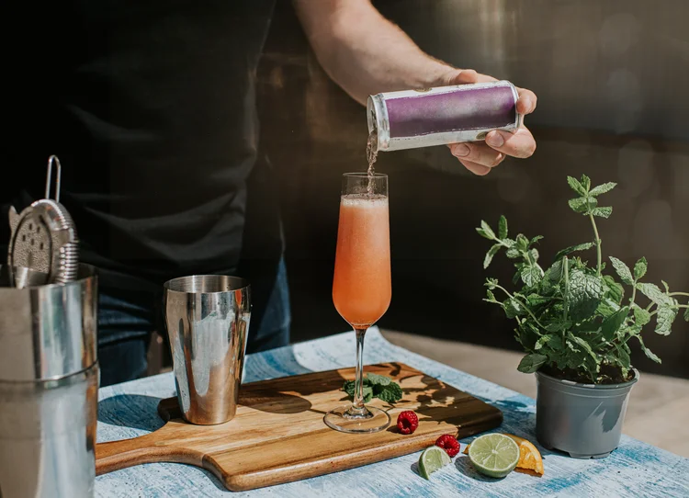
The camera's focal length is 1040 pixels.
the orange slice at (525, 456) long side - 6.8 cm
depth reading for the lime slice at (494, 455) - 91.0 cm
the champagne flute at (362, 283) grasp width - 5.6 cm
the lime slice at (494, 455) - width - 4.4 cm
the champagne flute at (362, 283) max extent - 25.3 cm
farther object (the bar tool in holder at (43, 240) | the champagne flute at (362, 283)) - the champagne flute
